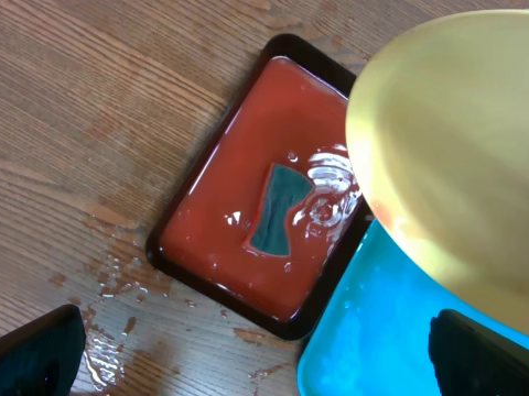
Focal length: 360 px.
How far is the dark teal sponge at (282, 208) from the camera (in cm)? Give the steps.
Real size: about 9.4 cm
Endpoints: (268, 254), (294, 171)
Size in pixels = sqrt((294 - 268)^2 + (254 - 171)^2) = 87 px
Depth = focal length * real size / size in pixels = 360 * 9.4 / 87 = 38.9 cm
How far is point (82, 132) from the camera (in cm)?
36.4
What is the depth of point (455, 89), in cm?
15.6
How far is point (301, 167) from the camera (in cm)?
39.0
